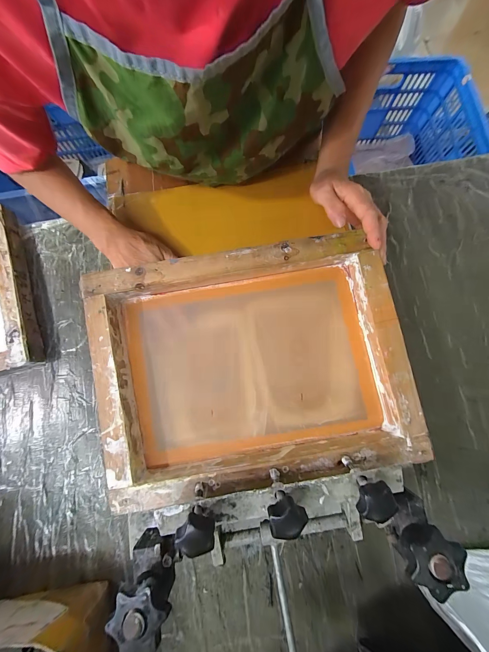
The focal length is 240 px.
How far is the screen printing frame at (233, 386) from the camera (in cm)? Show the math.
Endpoints: (93, 391), (405, 342)
Real size: about 37.6 cm
Size in pixels = sqrt((405 - 93)^2 + (391 - 342)^2) = 316 px
Distance = focal length * real size / size in pixels = 240 * 37.6 / 316 = 28.6 cm
